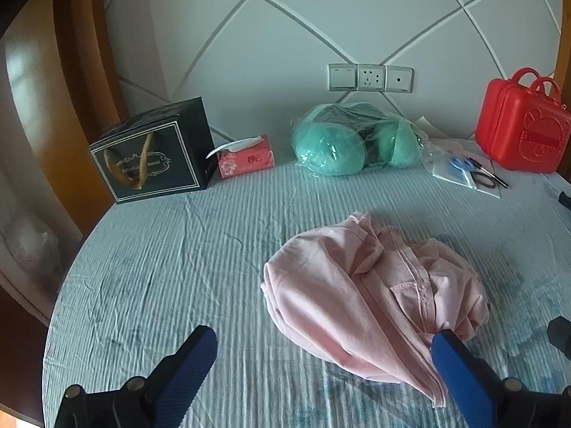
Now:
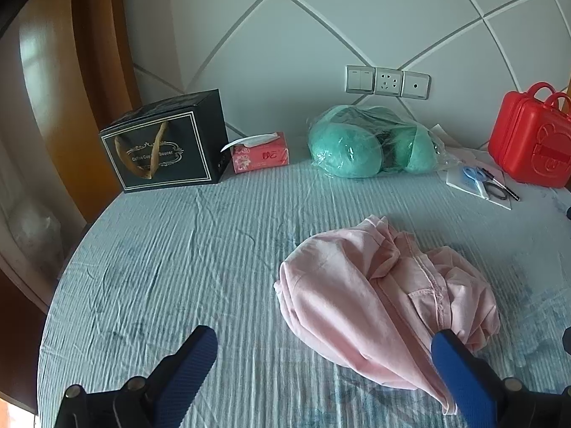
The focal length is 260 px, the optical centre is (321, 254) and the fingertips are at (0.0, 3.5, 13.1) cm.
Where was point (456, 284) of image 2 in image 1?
[439, 276]
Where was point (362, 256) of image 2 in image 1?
[344, 253]
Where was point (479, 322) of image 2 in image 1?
[465, 312]
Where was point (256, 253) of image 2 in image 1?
[244, 256]
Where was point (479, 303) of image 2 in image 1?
[464, 293]
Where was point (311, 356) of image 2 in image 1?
[299, 353]
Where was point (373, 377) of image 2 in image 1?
[357, 372]
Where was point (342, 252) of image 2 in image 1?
[323, 250]
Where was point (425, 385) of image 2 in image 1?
[409, 378]
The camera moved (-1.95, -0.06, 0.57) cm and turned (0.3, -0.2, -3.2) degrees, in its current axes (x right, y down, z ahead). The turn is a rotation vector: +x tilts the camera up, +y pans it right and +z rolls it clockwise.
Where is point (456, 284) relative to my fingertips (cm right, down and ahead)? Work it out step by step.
Same point in image 1: (439, 276)
Lens distortion: too large to triangulate
Depth by eye ≈ 25.3 cm
Right of the camera ≈ 14.7 cm
Down from the camera ≈ 3.3 cm
From the fingertips = (right, down, depth) - fingertips = (14.7, 3.3, 25.3) - (0.0, 3.5, 13.1) = (14.7, -0.2, 12.2) cm
Between the fingers? no
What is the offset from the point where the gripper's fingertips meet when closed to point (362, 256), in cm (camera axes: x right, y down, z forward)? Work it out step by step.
Same point in image 1: (344, 253)
Lens distortion: small
With the camera's turn undone = (344, 253) rotated by (-0.3, 0.2, 3.2) degrees = (345, 256)
Disparity in x = 345 - 362 = -17 px
Pixels from centre = 345 - 321 = 24 px
Depth = (focal length · move right - pixels from centre · move ahead) / disparity = (260 · (-1.95) - 24 · 0.57) / (-17) = (-507 - 13.68) / (-17) = -520.68 / (-17) = 30.6 cm
Right of the camera = (x - centre x) · depth / focal length = (362 - 321) · 30.6 / 260 = 4.8 cm
Down from the camera = (y - centre y) · depth / focal length = (256 - 254) · 30.6 / 260 = 0.2 cm
From the fingertips = (right, down, depth) - fingertips = (4.8, 0.2, 30.6) - (0.0, 3.5, 13.1) = (4.8, -3.3, 17.5) cm
Between the fingers? no
